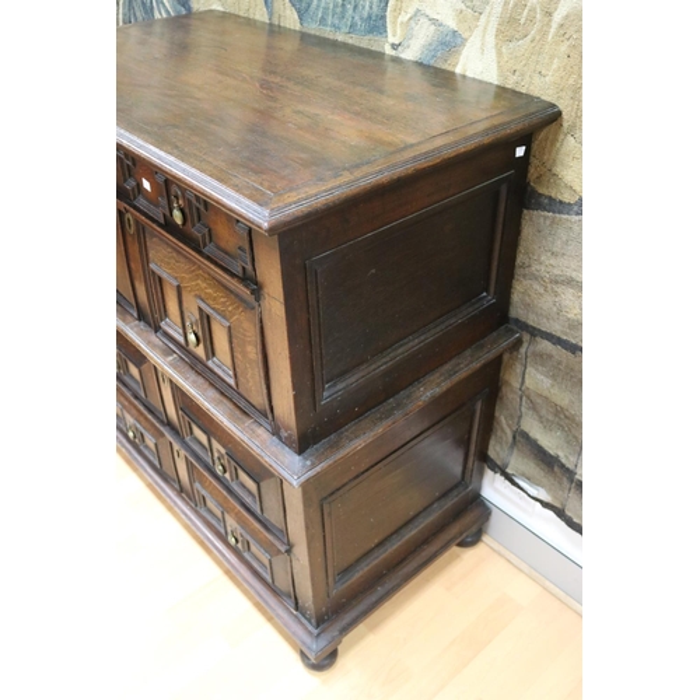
**Question:** how long is the raised panel at (402, 286)
(1) 44cm
(2) 20cm
**Answer:** (1)

**Question:** From this vantage point, how far off is the drawer front at (209, 321)?
(1) 282cm
(2) 173cm
**Answer:** (2)

**Question:** How much does the drawer front at (209, 321) measure along its longest side?
(1) 66cm
(2) 41cm
**Answer:** (2)

